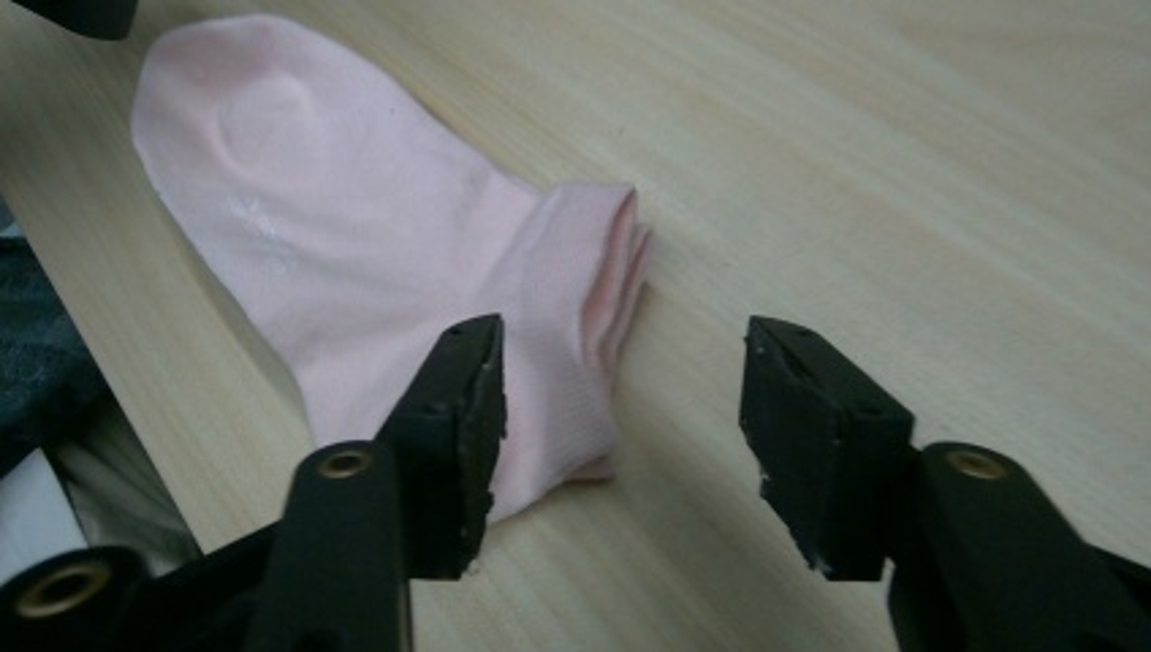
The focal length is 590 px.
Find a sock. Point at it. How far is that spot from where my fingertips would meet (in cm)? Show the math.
Where the fingertips would meet: at (620, 371), depth ≈ 11.2 cm
Sock: at (354, 232), depth ≈ 17.0 cm
Forward = object depth - fingertip depth = 17.0 - 11.2 = 5.8 cm
Right of the fingertips ≈ -7.2 cm
Down from the fingertips ≈ -3.6 cm
Straight-line distance = sqrt(forward^2 + right^2 + down^2) = sqrt(5.8^2 + (-7.2)^2 + (-3.6)^2) = 9.9 cm
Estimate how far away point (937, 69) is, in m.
0.165
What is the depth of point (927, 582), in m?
0.064
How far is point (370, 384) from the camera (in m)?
0.153
